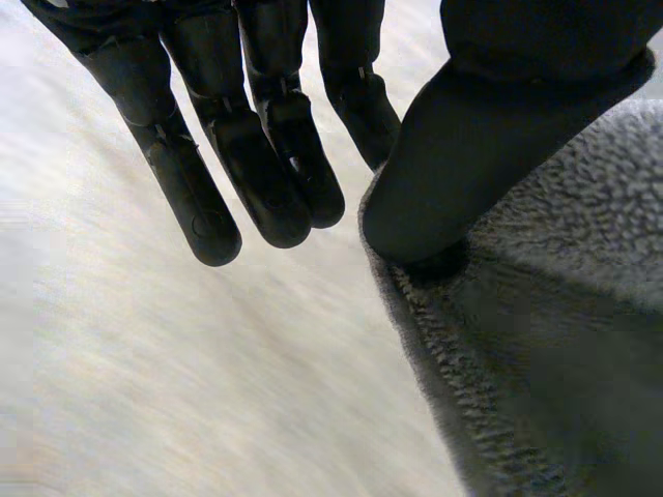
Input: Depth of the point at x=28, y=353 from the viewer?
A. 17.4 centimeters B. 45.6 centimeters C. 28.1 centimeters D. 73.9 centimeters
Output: B. 45.6 centimeters
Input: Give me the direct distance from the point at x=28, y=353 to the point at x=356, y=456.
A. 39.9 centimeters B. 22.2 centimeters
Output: A. 39.9 centimeters
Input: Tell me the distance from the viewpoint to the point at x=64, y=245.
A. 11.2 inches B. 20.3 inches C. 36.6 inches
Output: B. 20.3 inches
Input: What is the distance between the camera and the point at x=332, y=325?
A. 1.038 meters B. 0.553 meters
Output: B. 0.553 meters
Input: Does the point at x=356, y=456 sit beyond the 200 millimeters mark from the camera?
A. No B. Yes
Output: B. Yes
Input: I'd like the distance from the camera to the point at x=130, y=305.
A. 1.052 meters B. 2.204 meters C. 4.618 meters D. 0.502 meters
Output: D. 0.502 meters
